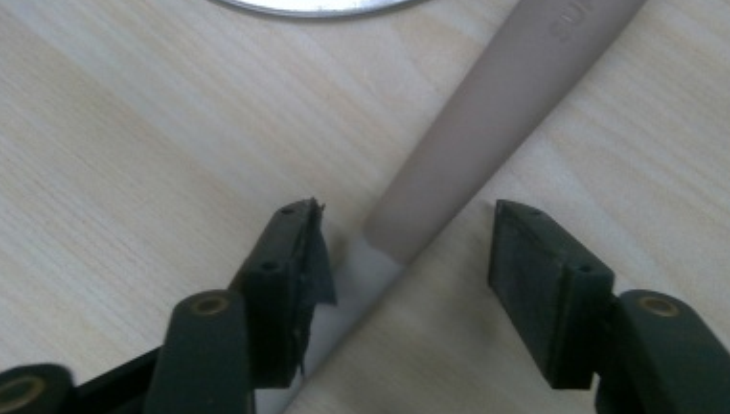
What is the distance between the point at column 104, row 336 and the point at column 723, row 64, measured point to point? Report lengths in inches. Approximately 7.4 inches
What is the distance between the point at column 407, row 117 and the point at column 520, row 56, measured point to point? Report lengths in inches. Approximately 1.3 inches
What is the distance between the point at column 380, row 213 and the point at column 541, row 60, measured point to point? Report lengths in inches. Approximately 2.2 inches
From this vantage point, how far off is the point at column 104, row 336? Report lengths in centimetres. Approximately 12.1 centimetres
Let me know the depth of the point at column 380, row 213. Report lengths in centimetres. Approximately 10.9 centimetres
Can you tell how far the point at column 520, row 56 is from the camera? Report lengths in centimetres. Approximately 10.3 centimetres
